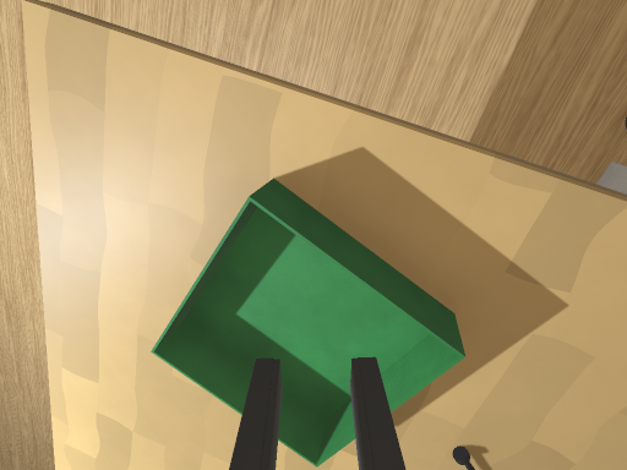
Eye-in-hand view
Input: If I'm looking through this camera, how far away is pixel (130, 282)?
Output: ~33.7 cm.
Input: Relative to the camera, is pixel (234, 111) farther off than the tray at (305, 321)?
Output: Nope.
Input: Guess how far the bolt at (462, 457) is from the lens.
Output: ~31.4 cm.
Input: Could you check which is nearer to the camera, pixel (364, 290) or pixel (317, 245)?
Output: Pixel (317, 245).
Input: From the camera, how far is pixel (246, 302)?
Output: ~31.1 cm.
